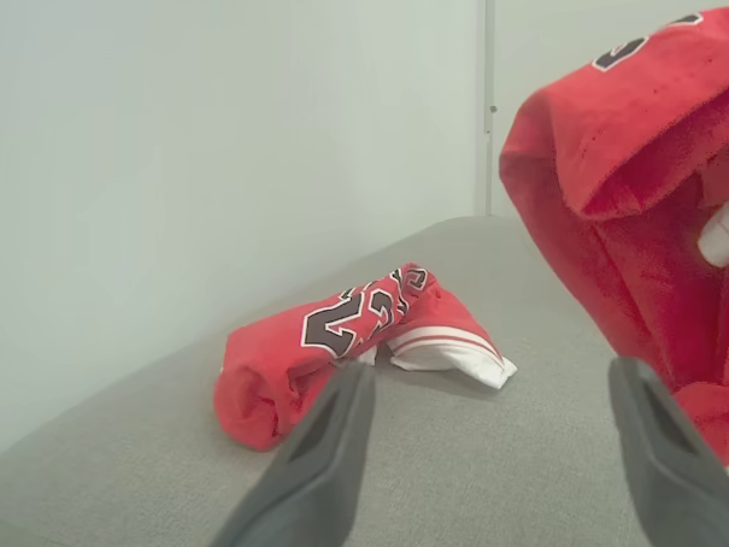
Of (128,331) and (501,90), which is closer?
(128,331)

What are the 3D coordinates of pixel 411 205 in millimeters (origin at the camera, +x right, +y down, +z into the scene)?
(118, -162, 1429)

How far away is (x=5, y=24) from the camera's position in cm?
65.2

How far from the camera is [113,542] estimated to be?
0.422 m

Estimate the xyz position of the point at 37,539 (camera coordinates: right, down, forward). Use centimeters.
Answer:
(-22.8, 18.9, 44.8)

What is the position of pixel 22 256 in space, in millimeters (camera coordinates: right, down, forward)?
(-349, -15, 699)

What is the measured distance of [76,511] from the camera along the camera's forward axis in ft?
1.483

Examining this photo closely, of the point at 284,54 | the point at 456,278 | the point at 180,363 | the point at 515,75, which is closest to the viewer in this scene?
the point at 180,363

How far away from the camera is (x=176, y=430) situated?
508 mm

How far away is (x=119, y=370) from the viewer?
0.820m

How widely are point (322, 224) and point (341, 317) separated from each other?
68.1 centimetres

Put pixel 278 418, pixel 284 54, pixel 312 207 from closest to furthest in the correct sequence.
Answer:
pixel 278 418 → pixel 284 54 → pixel 312 207

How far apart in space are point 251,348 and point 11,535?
21.4 centimetres

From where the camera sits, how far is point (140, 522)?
42.7 centimetres

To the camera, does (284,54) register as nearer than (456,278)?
No

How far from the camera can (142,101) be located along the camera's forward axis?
0.792m

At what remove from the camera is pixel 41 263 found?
716 mm

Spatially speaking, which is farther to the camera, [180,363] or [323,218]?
[323,218]

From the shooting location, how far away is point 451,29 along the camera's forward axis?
1.448 meters

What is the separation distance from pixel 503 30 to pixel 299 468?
158.1cm

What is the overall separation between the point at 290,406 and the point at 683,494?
0.389 m

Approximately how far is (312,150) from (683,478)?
105.1 cm

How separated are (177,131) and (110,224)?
15.2 cm
